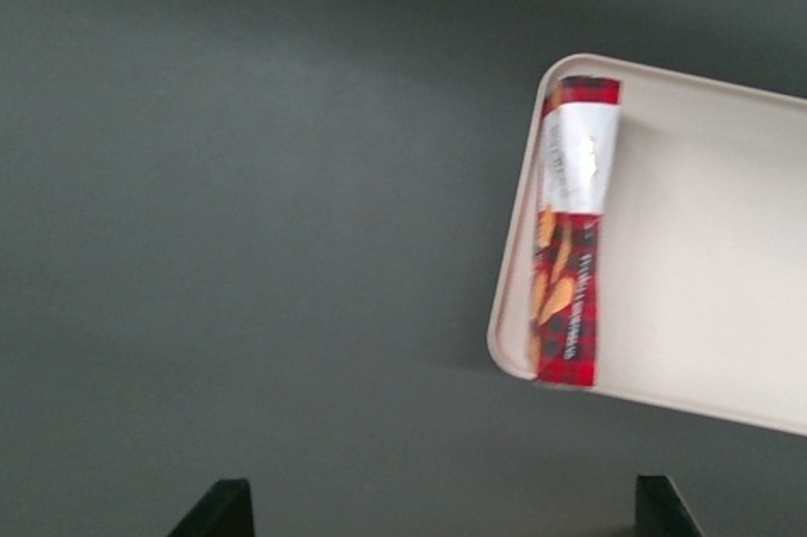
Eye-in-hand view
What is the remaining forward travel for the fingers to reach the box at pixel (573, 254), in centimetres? 28.2 centimetres
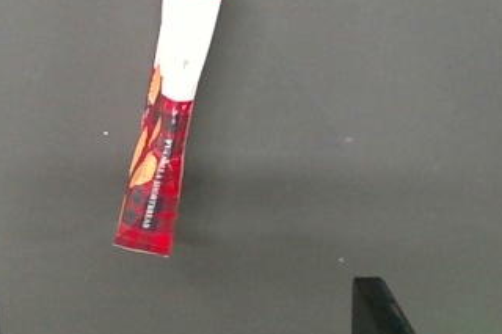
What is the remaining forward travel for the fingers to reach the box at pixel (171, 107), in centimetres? 25.4 centimetres
